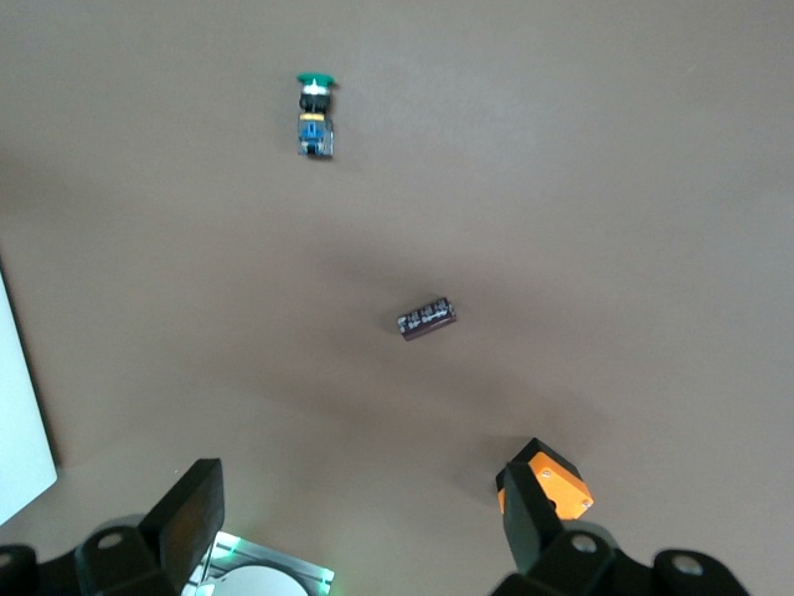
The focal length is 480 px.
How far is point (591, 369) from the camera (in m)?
0.558
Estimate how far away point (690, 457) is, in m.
0.577
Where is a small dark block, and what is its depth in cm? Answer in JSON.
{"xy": [434, 316], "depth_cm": 52.8}
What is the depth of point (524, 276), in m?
0.536
